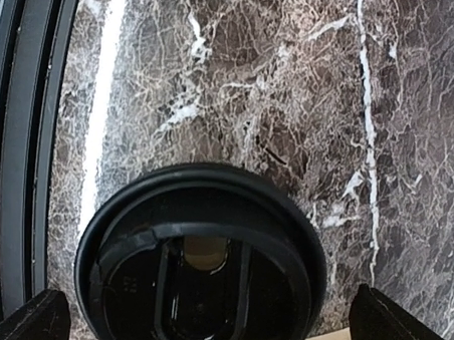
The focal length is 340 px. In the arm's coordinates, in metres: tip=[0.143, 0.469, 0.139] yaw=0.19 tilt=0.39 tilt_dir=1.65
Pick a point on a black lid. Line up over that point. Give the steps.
Black lid: pixel (201, 264)
Going straight down, the gripper lands at: (209, 304)
Gap right in the image ≈ -0.002 m
Gap up in the image ≈ 0.015 m
Image right, in the arm's axes = (cos(yaw), sin(yaw)) = (cos(0.19), sin(0.19)) = (0.982, 0.189)
Image up, in the arm's axes = (-sin(yaw), cos(yaw)) = (-0.189, 0.982)
Move = gap right · image right + gap up · image up = -0.002 · (0.982, 0.189) + 0.015 · (-0.189, 0.982) = (-0.005, 0.014) m
Goal = tip + move = (0.143, 0.469) + (-0.005, 0.014) = (0.138, 0.483) m
Length of the move = √((-0.005)² + 0.014²) = 0.015 m
Already lined up (within 0.02 m)? 0.015 < 0.02, so yes
